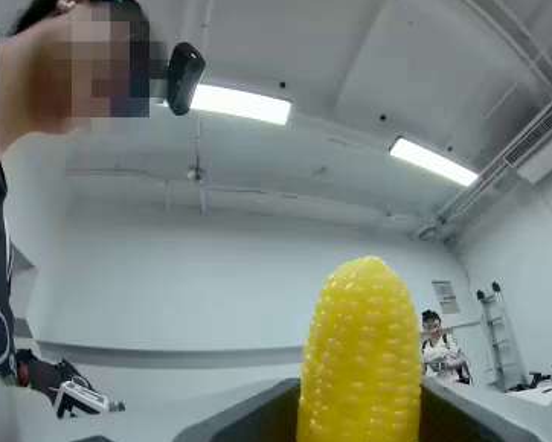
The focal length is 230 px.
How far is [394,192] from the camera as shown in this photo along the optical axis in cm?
294.7

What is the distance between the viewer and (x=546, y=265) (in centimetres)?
153.6

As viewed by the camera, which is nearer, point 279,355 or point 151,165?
point 279,355

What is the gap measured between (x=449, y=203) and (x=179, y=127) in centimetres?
332.7

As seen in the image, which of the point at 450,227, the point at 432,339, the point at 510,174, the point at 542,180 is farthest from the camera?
the point at 450,227

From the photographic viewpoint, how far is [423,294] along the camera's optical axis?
2579 millimetres

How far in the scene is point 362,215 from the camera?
9.777 ft

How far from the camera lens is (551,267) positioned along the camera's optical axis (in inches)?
57.80

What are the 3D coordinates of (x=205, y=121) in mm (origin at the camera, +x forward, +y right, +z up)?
(2406, -742, 1000)

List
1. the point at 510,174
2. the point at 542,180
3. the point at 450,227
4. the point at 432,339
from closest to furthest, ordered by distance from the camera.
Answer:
the point at 432,339
the point at 542,180
the point at 510,174
the point at 450,227

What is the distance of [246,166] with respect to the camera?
9.223ft

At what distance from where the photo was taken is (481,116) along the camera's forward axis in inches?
76.54

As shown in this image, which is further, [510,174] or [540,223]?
[510,174]

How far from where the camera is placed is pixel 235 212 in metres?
3.008

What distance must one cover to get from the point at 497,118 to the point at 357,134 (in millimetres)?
1819

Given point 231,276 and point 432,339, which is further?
point 231,276

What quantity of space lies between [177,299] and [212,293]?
35.3 cm

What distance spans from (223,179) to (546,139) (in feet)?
12.269

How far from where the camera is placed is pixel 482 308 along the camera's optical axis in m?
2.322

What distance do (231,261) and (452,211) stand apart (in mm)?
3229

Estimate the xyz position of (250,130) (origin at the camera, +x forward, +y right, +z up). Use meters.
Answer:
(2.461, -0.284, 0.930)

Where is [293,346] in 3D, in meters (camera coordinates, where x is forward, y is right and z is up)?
(2.098, 0.114, -1.232)

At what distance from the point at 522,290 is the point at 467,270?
1034 millimetres
